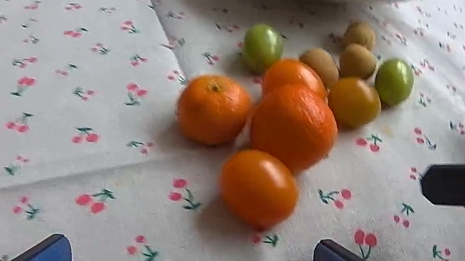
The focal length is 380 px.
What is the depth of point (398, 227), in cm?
16.5
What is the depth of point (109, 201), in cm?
17.3
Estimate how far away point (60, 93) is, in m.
0.222
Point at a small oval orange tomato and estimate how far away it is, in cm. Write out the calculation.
Position in the image: (259, 188)
Edge pixels: (227, 161), (288, 217)
Span in the image = √((288 − 227)² + (217 − 161)²) = 83 px
Physical span ≈ 3.5 cm
Depth = focal length × physical span ÷ span in the image = 380 × 3.5 ÷ 83 = 16.0 cm
